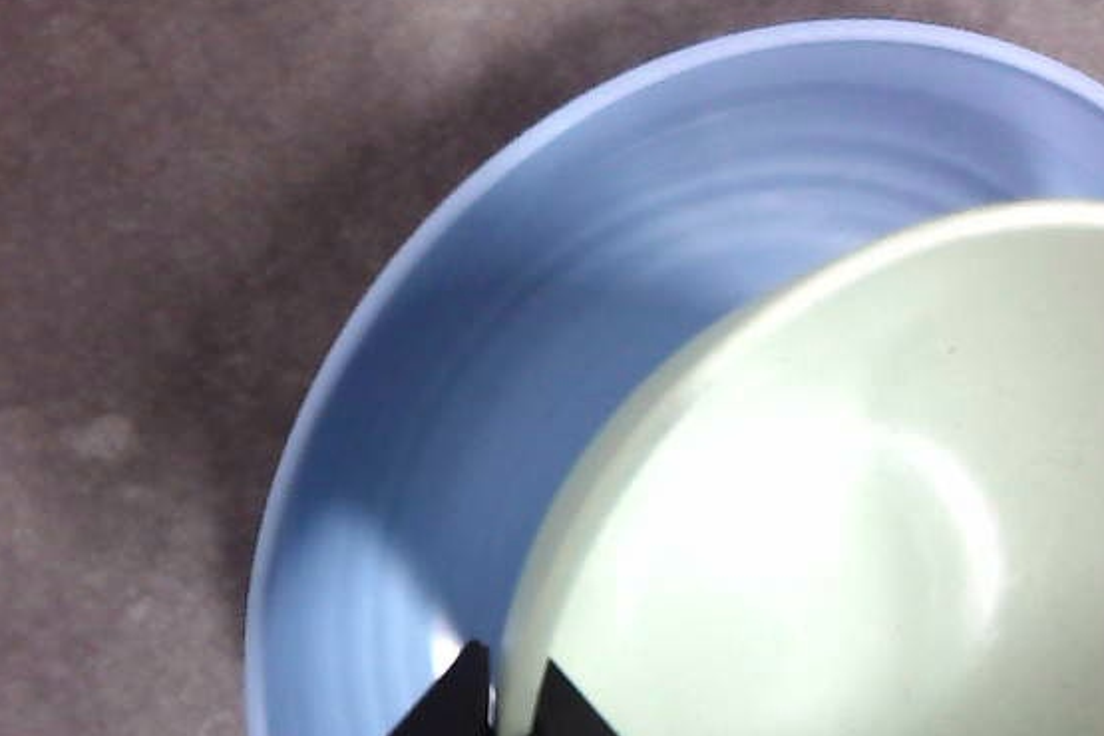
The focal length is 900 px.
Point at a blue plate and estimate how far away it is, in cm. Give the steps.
Location: (432, 470)
Edge pixels: (249, 598), (994, 40)
Span in pixels = √((994 − 249)² + (598 − 40)²) = 931 px
Real span ≈ 15.4 cm
Distance = focal length × real span / span in pixels = 900 × 15.4 / 931 = 14.9 cm
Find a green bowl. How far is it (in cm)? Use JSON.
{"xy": [808, 569], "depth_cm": 16.8}
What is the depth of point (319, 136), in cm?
15.5
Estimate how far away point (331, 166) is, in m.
0.156
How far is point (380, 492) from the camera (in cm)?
15.3
